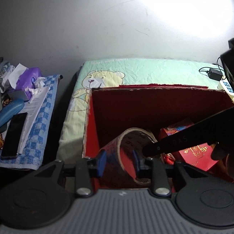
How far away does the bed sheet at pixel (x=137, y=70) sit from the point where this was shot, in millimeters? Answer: 515 mm
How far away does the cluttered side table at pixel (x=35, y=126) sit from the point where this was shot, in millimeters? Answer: 362 mm
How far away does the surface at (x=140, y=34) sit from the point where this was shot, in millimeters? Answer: 501 mm
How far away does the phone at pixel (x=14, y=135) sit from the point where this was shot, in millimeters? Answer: 329 mm
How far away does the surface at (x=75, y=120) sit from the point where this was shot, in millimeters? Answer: 355 mm
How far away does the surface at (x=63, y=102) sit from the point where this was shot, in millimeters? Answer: 760 mm
